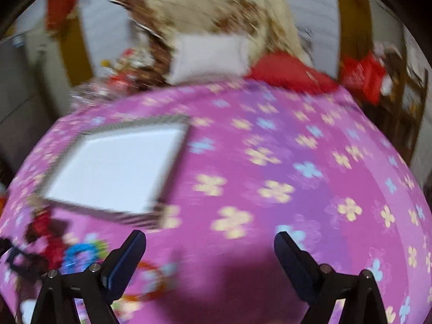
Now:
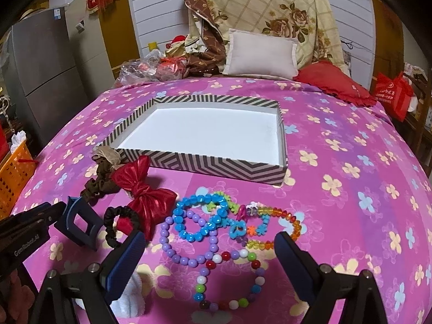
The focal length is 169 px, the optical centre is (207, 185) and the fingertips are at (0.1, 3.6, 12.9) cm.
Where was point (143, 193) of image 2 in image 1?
[50, 241]
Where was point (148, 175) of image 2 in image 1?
[62, 219]
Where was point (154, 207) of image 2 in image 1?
[54, 254]
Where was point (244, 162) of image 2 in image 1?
[106, 212]
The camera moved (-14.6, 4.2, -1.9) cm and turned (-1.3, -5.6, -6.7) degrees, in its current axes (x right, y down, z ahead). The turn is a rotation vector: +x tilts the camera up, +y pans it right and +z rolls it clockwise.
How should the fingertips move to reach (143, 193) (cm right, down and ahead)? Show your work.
Same point in image 1: (50, 241)
Lens distortion: too large to triangulate
Depth ≈ 19.7 cm
Right of the camera ≈ -7.8 cm
Down from the camera ≈ 1.1 cm
Offset = (right, down, depth) - fingertips = (-7.8, 1.1, 19.7) - (0.1, 3.6, 12.9) = (-7.9, -2.5, 6.8) cm
If I closed now, would that point be between the fingertips? no
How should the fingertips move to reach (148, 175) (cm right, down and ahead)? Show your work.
Same point in image 1: (62, 219)
Lens distortion: too large to triangulate
Depth ≈ 25.7 cm
Right of the camera ≈ -9.4 cm
Down from the camera ≈ -1.6 cm
Offset = (right, down, depth) - fingertips = (-9.4, -1.6, 25.7) - (0.1, 3.6, 12.9) = (-9.5, -5.2, 12.8) cm
If I closed now, would that point be between the fingertips? no
